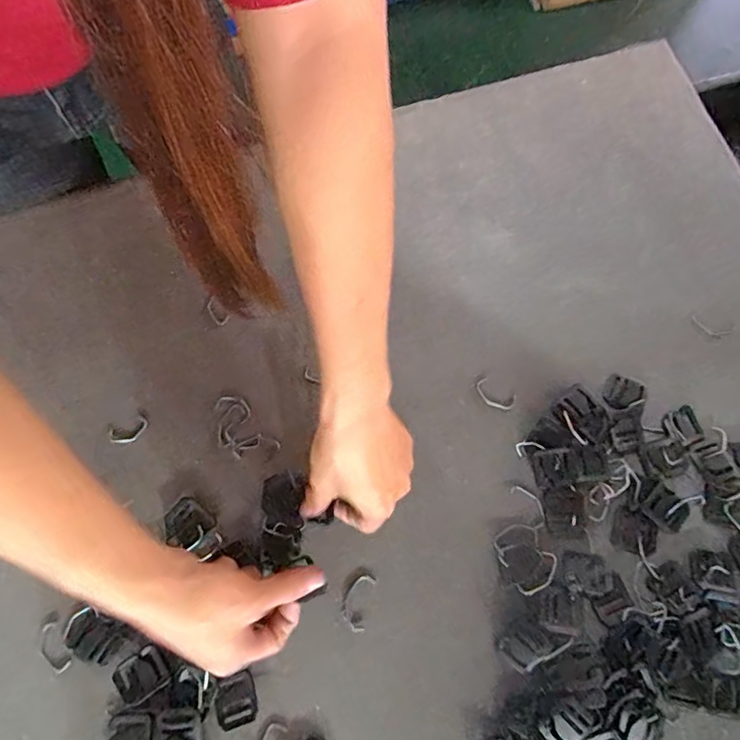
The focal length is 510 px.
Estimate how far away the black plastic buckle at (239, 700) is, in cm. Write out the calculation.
Edges: (236, 673), (236, 728)
Actual size: about 4.0 cm
Apparent size = 728 - 673 = 55 px
Distance from the camera = focal length * actual size / apparent size = 510 * 4.0 / 55 = 37.1 cm
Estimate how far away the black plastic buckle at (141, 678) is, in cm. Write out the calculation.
Edges: (117, 691), (165, 658)
Actual size: about 4.3 cm
Apparent size = sqrt((165 - 117)^2 + (691 - 658)^2) = 58 px
Distance from the camera = focal length * actual size / apparent size = 510 * 4.3 / 58 = 37.8 cm
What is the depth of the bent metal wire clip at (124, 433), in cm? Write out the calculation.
Edges: (108, 440), (149, 422)
Actual size: about 3.7 cm
Apparent size = sqrt((149 - 108)^2 + (440 - 422)^2) = 45 px
Distance from the camera = focal length * actual size / apparent size = 510 * 3.7 / 45 = 41.9 cm
